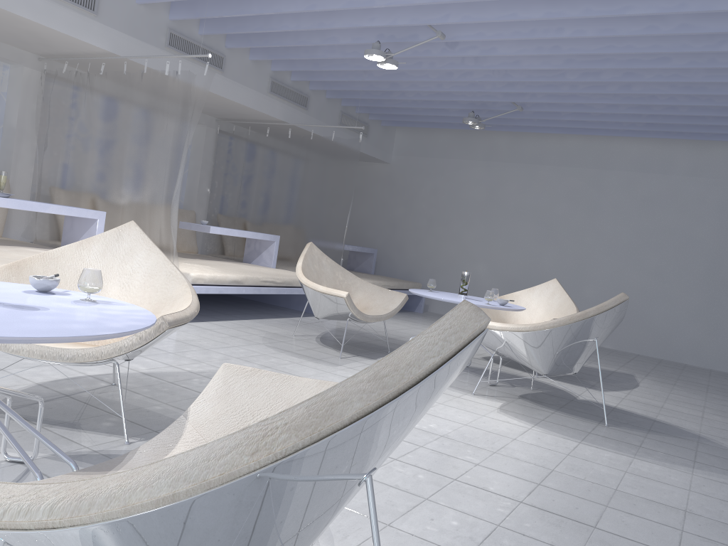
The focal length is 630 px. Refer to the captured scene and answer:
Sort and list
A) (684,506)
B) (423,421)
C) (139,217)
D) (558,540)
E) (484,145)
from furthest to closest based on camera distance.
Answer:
(484,145), (139,217), (423,421), (684,506), (558,540)

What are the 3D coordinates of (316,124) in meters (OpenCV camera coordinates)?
(-0.56, -1.76, 7.45)

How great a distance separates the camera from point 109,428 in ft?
7.63

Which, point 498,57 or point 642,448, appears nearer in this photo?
point 642,448

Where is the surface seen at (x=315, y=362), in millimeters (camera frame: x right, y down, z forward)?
(-315, 582, 4080)

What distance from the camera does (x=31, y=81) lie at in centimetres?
548

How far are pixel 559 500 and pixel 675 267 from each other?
229 inches

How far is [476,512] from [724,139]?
20.2ft

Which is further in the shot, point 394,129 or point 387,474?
point 394,129

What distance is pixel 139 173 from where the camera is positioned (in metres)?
4.82

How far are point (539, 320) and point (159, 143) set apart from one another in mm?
3365

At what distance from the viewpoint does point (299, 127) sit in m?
7.20

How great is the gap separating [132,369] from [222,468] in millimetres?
2740

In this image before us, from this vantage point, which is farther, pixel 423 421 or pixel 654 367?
pixel 654 367

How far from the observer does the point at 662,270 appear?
7334 mm

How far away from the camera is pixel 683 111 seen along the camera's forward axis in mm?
5930

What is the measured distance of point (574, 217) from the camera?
785cm

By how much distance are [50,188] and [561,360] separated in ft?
14.3

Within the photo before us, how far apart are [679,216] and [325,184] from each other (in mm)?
4100

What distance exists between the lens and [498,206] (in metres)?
8.34

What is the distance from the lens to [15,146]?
5.44m

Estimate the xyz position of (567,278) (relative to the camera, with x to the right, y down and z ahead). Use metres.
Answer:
(2.54, 0.07, 7.87)

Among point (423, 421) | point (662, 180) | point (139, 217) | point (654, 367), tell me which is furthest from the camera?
point (662, 180)
